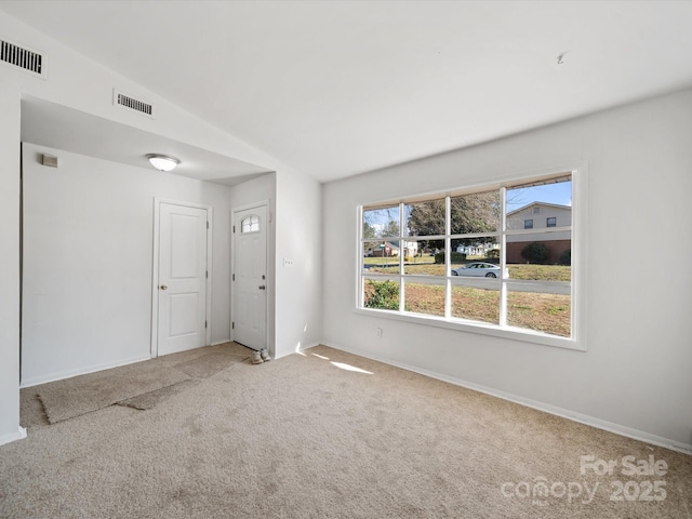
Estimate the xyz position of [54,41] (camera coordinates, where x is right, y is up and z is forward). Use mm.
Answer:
(-2290, 1712, 2188)

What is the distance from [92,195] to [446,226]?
4.23 metres

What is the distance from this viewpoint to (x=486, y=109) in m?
2.38

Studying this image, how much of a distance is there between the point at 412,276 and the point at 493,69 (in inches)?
89.0

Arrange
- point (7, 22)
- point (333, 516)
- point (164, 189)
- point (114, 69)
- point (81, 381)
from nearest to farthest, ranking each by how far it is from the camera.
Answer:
point (333, 516) < point (7, 22) < point (114, 69) < point (81, 381) < point (164, 189)

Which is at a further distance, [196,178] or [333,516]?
[196,178]

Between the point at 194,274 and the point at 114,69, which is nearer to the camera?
the point at 114,69

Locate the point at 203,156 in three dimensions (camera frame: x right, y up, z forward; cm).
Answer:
(-166, 120, 324)

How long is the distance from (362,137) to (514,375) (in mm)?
2871

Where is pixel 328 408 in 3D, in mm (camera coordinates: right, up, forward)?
(-163, -1358, 2543)

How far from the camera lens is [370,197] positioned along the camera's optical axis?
392 centimetres

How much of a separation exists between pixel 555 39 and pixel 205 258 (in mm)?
4544

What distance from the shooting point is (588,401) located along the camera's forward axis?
2332 mm

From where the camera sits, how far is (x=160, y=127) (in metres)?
2.73

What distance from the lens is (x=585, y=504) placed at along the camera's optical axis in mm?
1565

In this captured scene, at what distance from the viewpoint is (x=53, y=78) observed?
217cm

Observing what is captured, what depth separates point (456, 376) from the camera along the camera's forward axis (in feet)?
10.1

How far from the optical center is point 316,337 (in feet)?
14.4

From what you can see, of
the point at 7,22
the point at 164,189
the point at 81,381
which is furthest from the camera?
the point at 164,189

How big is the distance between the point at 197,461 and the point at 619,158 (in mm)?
3857

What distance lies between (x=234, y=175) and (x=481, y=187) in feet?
10.6

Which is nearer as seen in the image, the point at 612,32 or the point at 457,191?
the point at 612,32

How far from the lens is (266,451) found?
1952 mm
